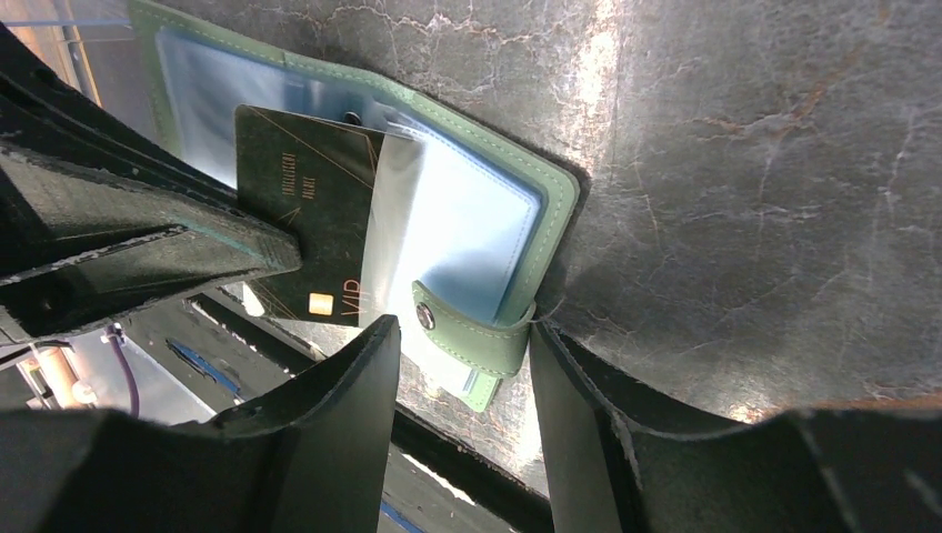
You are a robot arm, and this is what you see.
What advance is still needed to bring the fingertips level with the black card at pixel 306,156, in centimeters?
about 4 centimeters

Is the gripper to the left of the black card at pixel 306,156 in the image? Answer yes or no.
no

